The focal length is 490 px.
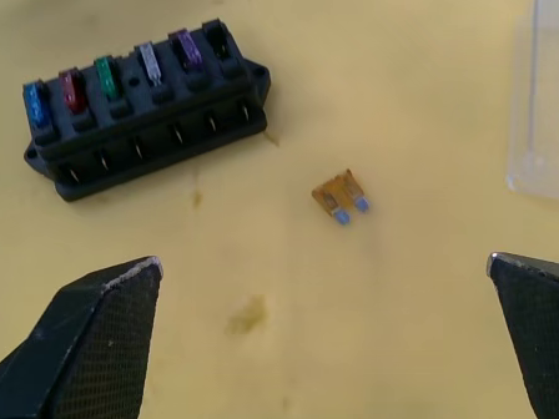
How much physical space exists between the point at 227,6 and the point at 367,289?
161 mm

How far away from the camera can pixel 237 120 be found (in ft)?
0.672

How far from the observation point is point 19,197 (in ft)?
0.692

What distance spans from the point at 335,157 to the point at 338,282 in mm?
54

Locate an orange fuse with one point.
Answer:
(340, 196)

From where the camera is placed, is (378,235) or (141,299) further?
(378,235)

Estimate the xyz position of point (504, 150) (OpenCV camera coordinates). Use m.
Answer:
(0.092, -0.024, 0.200)

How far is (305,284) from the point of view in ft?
0.600

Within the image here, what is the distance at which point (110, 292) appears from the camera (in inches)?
2.96

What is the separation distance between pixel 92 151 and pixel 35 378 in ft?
0.479

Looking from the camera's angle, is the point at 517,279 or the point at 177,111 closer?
the point at 517,279

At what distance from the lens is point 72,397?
61 mm

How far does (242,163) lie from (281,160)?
0.054 feet

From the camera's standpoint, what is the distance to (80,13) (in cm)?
25.7

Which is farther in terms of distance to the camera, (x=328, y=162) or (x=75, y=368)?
(x=328, y=162)

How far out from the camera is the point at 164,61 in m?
0.201

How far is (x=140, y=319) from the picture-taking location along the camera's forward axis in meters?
0.090

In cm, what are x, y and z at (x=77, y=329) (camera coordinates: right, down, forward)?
(-2.7, 1.6, 6.6)
